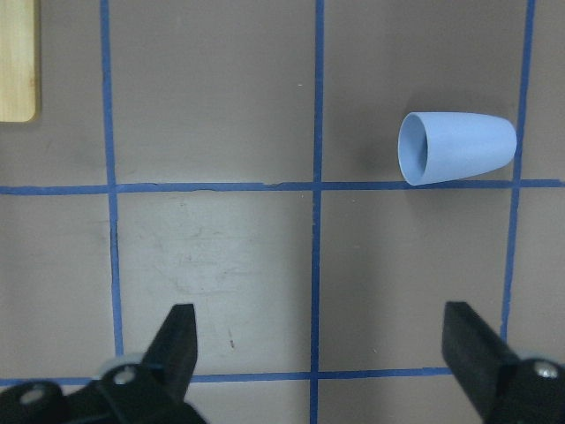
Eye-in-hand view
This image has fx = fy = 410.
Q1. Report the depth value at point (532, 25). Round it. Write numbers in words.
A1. forty-seven centimetres

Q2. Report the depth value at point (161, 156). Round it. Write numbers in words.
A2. forty-seven centimetres

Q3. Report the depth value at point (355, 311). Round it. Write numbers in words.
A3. fifty-one centimetres

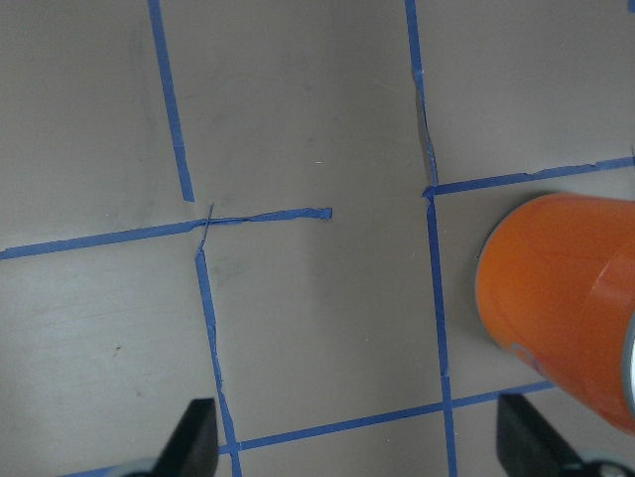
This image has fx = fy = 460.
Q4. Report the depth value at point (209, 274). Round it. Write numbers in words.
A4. forty-six centimetres

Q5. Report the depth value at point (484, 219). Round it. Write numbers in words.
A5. forty-eight centimetres

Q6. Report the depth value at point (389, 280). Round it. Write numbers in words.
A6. forty-eight centimetres

